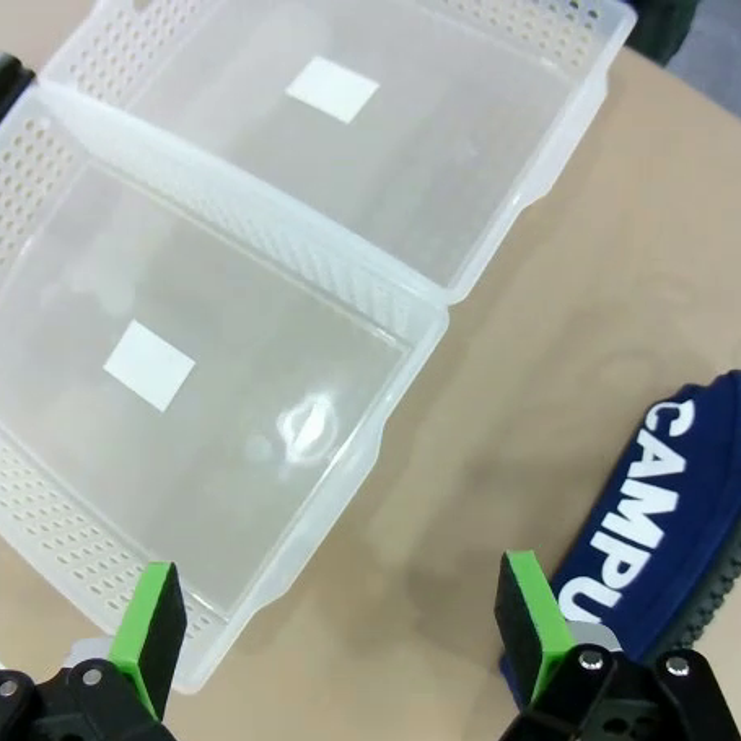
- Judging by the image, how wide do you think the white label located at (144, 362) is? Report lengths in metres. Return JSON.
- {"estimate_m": 0.04}
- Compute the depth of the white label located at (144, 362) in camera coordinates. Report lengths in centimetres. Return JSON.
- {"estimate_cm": 34}
